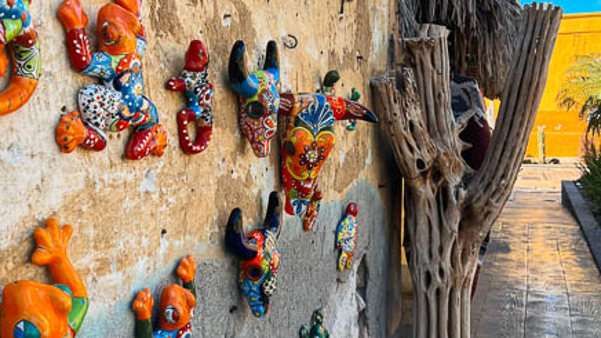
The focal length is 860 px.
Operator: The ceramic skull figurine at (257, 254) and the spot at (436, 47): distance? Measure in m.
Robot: My estimate is 1.37 m.
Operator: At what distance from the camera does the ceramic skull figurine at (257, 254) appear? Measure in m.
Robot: The ceramic skull figurine at (257, 254) sits about 1.89 m away.
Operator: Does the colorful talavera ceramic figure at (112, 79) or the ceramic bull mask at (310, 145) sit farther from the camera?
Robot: The ceramic bull mask is further.
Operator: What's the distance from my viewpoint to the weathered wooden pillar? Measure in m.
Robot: About 3.08 m from the camera.
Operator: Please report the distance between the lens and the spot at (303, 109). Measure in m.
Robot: Depth: 2.09 m.
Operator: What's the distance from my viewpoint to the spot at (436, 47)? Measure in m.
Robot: 2.97 m, roughly.
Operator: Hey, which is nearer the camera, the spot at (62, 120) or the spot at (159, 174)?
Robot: The spot at (62, 120) sits closer.
